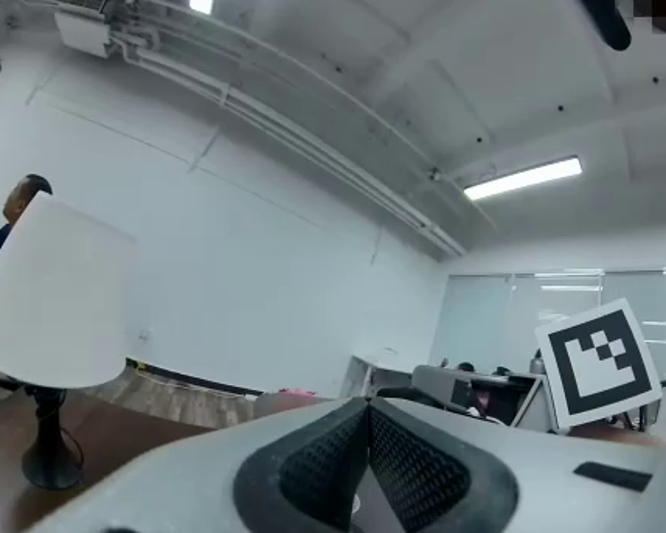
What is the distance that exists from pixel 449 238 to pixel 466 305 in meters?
1.031

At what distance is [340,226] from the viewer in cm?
307.0

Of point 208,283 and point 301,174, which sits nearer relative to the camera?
point 208,283

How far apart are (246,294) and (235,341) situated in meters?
0.514

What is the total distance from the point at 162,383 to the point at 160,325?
1.824 ft

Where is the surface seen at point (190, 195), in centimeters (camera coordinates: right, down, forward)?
(-150.0, -75.7, 228.4)

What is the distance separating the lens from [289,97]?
8.556 ft

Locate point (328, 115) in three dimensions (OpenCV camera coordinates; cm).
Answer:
(-9.9, -193.7, 278.0)

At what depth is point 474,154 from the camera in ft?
8.586

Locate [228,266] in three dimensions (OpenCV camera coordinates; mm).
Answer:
(-1102, -10, 2427)

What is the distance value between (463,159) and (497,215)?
3.653ft

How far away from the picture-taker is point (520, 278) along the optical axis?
249.0 cm

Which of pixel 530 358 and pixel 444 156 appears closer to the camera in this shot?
pixel 530 358

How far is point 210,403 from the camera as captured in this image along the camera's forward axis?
6.229 feet

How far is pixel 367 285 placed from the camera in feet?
10.376

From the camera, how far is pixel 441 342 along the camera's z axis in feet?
10.425

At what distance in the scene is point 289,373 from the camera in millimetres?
2613

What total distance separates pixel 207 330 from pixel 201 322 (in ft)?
0.334

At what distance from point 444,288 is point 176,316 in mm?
3693

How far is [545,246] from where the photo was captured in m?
2.311

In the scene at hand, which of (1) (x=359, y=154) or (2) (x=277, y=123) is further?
(1) (x=359, y=154)
